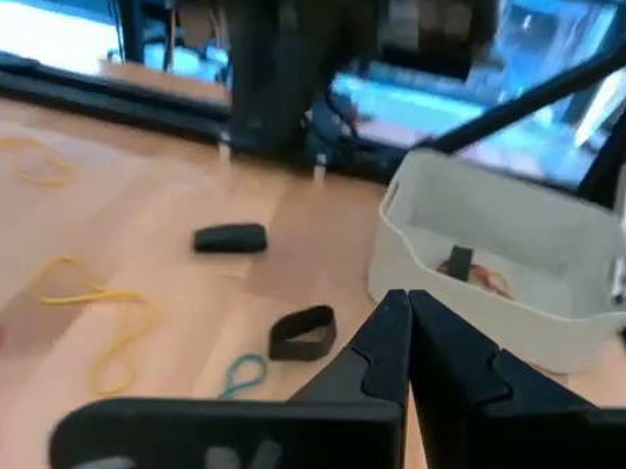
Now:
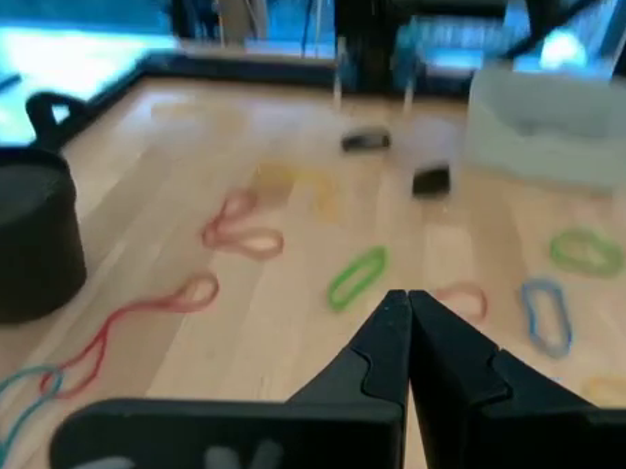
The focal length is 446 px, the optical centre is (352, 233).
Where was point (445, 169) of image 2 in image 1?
[327, 314]
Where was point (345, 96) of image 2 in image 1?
[234, 159]
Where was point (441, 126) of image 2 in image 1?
[352, 221]
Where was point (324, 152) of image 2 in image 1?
[167, 247]
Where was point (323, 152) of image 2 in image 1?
[165, 246]
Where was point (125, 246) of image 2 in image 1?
out of view
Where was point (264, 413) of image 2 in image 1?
on the gripper
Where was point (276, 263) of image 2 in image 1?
out of view
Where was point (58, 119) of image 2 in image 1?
out of view
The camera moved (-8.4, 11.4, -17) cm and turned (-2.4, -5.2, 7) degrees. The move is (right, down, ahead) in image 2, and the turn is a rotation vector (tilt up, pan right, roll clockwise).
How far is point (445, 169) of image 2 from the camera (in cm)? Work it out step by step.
Match in image 1: (327, 314)
Lens distortion: small
Corrected for the turn = (327, 314) rotated by (2.4, 5.2, -7) degrees = (376, 295)
Shift in y = 295 − 169 = 126 px
Pixels from centre = 295 − 233 = 62 px
Depth = (focal length × move down − pixels from centre × move ahead) ÷ shift = (446 × 11.4 − 62 × (-17)) ÷ 126 = (5084.4 − (-1054)) ÷ 126 = 6138.4 ÷ 126 = 48.7 cm
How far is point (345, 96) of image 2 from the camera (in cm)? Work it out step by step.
Match in image 1: (234, 159)
Lens distortion: small
Corrected for the turn = (234, 159) rotated by (2.4, 5.2, -7) degrees = (267, 154)
Shift in x = 267 − 345 = -78 px
Pixels from centre = 267 − 352 = -85 px
Depth = (focal length × move right − pixels from centre × move ahead) ÷ shift = (446 × (-8.4) − (-85) × (-17)) ÷ (-78) = (-3746.4 − 1445) ÷ (-78) = -5191.4 ÷ (-78) = 66.6 cm
